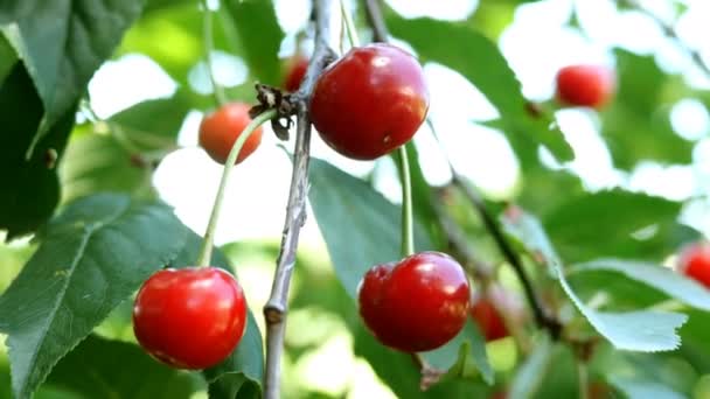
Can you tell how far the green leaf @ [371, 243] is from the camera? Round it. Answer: Roughly 0.32 metres from the viewpoint.
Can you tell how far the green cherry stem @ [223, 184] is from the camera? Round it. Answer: Roughly 0.24 metres from the viewpoint.
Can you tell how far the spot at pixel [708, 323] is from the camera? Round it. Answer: Roughly 0.34 metres from the viewpoint.
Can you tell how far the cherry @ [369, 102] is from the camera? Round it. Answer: Roughly 0.25 metres from the viewpoint.
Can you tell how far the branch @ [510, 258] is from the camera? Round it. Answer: Roughly 0.36 metres from the viewpoint.
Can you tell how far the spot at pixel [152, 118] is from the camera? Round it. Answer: Roughly 0.40 metres from the viewpoint.
